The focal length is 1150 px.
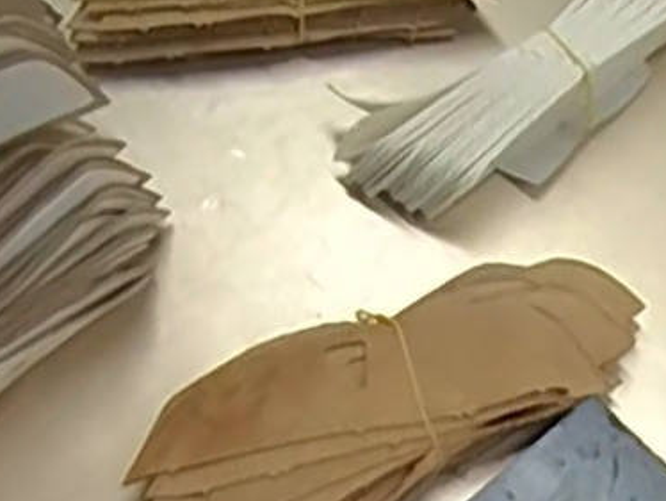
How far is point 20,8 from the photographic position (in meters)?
0.512

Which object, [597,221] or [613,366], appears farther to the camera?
[597,221]

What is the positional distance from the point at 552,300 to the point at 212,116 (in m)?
0.203

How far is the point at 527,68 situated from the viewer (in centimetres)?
52.0

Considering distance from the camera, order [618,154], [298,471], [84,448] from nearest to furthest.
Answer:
[298,471] < [84,448] < [618,154]

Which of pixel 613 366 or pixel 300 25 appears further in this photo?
pixel 300 25

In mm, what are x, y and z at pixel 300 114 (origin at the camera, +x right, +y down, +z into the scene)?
(-16, -68, 578)

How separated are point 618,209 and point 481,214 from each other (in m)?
0.065

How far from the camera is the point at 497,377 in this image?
0.466m

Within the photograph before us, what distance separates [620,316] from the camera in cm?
49.1

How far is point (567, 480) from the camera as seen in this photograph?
1.490 feet

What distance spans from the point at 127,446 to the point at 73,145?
0.438 ft

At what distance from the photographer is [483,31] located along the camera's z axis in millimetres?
598

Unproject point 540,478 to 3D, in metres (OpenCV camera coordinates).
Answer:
(0.083, 0.091, 0.456)

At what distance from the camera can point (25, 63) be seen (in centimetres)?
48.2

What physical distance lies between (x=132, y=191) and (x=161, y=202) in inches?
0.95

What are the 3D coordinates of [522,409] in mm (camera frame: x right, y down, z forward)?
(76, 64, 459)

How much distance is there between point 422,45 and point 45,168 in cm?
20.6

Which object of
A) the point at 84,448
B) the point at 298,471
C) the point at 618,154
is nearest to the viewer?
the point at 298,471

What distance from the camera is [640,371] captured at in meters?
0.496

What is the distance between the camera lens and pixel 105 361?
51.8cm

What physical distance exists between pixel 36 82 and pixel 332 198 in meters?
0.146

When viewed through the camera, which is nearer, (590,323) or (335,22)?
(590,323)
